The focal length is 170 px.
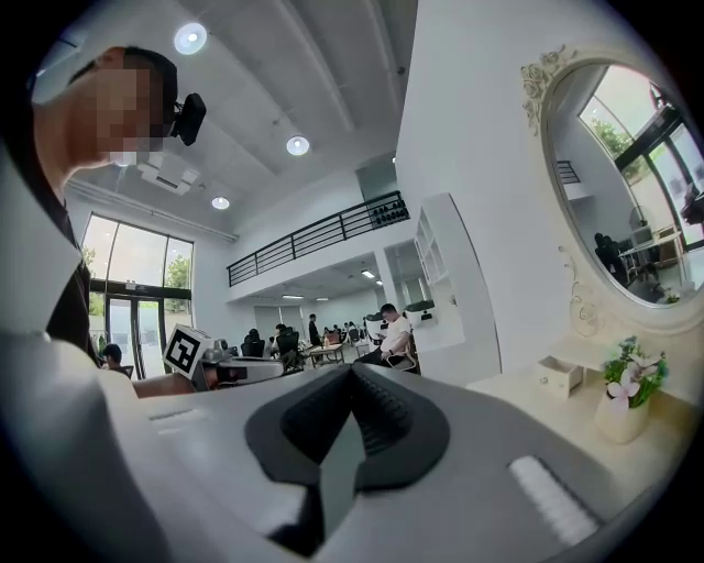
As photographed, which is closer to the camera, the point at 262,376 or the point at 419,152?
the point at 262,376

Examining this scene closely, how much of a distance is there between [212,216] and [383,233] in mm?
6479

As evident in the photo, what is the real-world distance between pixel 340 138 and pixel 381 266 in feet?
14.442

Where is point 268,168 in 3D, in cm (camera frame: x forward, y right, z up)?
(450.8, -274.5, 375.4)

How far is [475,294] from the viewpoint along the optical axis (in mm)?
1069

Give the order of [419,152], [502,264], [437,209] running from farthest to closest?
[419,152]
[437,209]
[502,264]

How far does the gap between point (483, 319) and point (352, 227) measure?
3753 millimetres

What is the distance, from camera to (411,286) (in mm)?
8150

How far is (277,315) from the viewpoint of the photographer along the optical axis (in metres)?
7.205

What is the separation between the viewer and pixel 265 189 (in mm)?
5183

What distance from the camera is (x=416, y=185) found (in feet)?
6.963

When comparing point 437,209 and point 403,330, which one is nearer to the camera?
point 437,209

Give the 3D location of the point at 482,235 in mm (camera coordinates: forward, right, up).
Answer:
(926, 877, 313)

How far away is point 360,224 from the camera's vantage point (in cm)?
417.6

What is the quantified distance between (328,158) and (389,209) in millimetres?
2752

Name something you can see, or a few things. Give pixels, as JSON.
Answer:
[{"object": "drawer box", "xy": [558, 375]}]

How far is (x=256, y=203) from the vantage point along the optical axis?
531.1 centimetres

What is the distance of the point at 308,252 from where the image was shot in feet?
14.700
